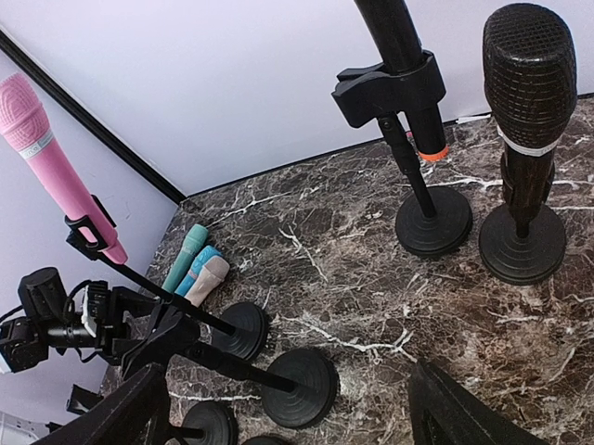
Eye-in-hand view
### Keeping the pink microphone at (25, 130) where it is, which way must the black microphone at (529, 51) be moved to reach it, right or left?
left

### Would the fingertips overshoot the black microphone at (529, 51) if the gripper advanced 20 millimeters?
no

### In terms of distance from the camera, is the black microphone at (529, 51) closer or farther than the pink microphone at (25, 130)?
closer

